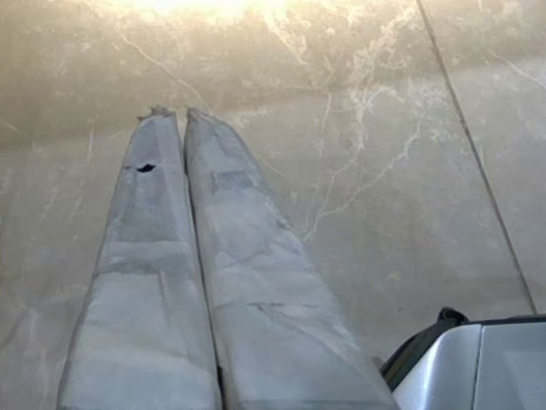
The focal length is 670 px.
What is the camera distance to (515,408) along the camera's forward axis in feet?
1.642

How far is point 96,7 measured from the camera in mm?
819

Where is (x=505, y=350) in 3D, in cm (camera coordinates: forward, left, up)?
(51.4, -15.5, -10.0)

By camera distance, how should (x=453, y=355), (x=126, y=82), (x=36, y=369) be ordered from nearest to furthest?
(x=453, y=355) < (x=36, y=369) < (x=126, y=82)

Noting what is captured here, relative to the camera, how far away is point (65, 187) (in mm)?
743

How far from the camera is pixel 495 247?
82.3cm

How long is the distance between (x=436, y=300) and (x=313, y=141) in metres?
0.222

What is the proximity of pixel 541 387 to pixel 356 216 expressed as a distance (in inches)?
12.84

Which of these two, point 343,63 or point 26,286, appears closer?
point 26,286

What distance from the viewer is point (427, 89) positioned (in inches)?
34.09

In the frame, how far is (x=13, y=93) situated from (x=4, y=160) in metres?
0.091

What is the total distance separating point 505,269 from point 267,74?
13.75 inches

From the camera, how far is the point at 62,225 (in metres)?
0.729

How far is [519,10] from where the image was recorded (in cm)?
92.7

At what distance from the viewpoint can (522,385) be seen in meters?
0.506

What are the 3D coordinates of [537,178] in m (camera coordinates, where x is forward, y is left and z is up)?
(0.858, -0.298, 0.033)

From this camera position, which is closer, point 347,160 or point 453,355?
point 453,355

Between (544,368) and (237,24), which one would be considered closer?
(544,368)

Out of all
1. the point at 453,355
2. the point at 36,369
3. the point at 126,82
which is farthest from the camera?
the point at 126,82

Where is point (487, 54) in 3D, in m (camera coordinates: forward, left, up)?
(0.897, -0.259, 0.190)

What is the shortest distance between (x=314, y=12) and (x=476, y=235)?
0.332 m

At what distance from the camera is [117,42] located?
2.654 feet

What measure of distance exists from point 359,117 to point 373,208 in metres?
0.114
